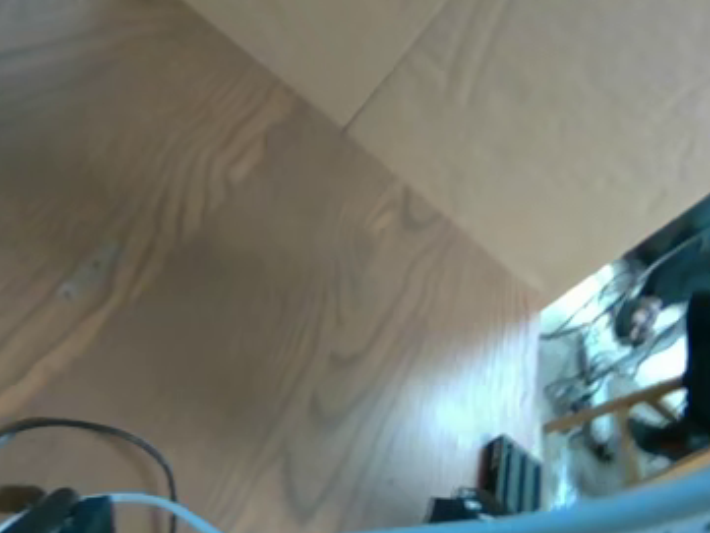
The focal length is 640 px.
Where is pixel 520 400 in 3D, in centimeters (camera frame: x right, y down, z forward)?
(19.8, 16.4, 80.1)

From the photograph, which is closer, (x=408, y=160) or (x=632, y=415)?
(x=408, y=160)

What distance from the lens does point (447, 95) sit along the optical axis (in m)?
0.88

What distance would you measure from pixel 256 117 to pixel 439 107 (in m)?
0.25

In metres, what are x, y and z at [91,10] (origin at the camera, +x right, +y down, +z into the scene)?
(-0.319, -0.310, 0.751)

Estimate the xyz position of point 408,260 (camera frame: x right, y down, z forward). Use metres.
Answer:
(0.065, -0.007, 0.842)

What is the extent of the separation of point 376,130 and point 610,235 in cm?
35.5

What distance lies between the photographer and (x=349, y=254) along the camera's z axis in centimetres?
76.6

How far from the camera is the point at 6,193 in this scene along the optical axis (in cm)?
50.9

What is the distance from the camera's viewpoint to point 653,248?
3533 mm

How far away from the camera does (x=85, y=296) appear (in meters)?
0.50

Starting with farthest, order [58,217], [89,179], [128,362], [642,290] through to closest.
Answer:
[642,290]
[89,179]
[58,217]
[128,362]

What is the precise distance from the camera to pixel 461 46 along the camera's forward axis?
0.85 meters

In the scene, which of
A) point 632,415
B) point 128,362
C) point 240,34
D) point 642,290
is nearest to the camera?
point 128,362

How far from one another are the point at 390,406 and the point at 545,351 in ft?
8.18

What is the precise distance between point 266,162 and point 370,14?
0.24 meters

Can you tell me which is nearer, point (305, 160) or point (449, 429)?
point (449, 429)

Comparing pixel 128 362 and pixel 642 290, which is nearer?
pixel 128 362

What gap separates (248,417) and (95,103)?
373 millimetres

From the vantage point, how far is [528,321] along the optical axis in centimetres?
94.0

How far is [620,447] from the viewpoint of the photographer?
2.35 meters

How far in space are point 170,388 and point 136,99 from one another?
14.32 inches

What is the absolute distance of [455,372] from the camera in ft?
2.47
